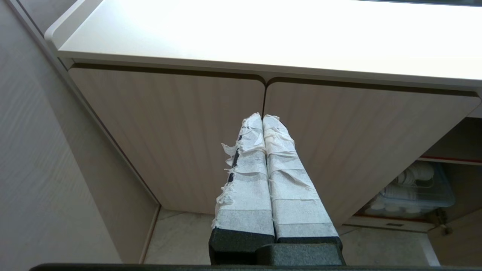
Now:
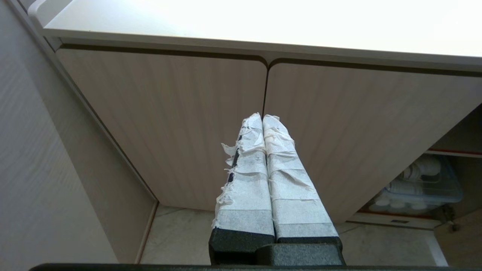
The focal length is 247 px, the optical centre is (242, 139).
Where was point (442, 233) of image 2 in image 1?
[435, 236]
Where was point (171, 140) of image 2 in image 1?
[174, 149]
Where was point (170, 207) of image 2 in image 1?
[171, 211]
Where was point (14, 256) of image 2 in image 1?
[29, 261]
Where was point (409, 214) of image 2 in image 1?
[403, 217]
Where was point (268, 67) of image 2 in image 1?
[266, 85]
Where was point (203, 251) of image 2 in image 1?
[204, 253]
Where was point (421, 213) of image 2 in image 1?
[416, 216]
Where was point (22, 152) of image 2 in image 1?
[36, 163]
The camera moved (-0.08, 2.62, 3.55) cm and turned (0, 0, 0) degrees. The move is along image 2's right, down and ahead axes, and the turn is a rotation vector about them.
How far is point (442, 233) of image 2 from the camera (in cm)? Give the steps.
Same point in image 1: (435, 236)
Lens distortion: small
With the camera's turn undone = (435, 236) rotated by (0, 0, 0) degrees = (435, 236)
Parallax in x = 435 - 442 = -7 px, too small to triangulate
Depth by eye ≈ 106.3 cm
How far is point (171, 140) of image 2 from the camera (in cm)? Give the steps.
Same point in image 1: (174, 149)
Lens distortion: small
With the camera's turn undone = (174, 149) rotated by (0, 0, 0) degrees = (174, 149)
Parallax in y = 149 - 140 = 9 px, too small to triangulate
Depth by eye ≈ 70.1 cm
